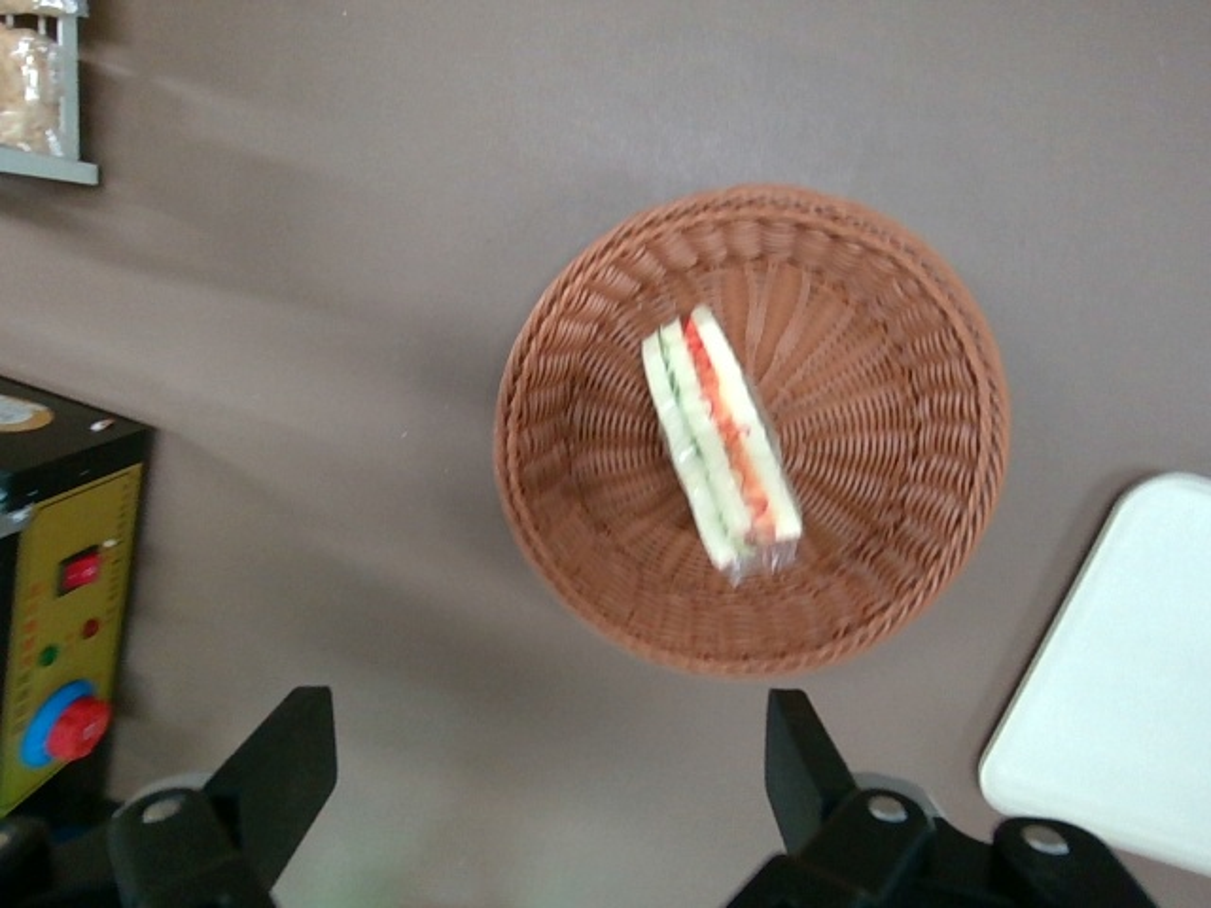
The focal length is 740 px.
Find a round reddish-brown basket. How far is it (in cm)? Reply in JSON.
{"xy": [568, 549], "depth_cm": 47.0}
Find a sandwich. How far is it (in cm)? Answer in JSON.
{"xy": [719, 454], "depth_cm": 38.1}
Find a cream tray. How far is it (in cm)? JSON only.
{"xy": [1119, 700], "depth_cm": 50.5}
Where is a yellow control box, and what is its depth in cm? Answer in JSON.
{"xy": [67, 664], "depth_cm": 49.0}
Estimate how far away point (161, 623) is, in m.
0.55
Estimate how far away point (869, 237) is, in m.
0.38
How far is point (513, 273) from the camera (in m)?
0.46
